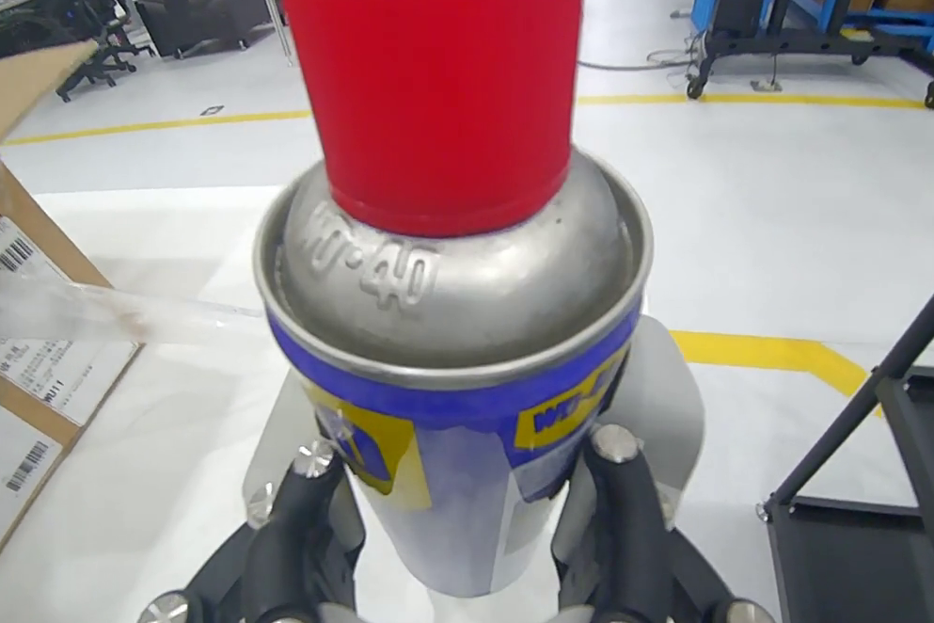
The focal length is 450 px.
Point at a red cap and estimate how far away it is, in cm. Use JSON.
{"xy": [435, 16], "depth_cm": 4.3}
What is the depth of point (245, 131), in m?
2.324
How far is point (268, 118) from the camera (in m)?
2.411
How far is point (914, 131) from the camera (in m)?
1.659
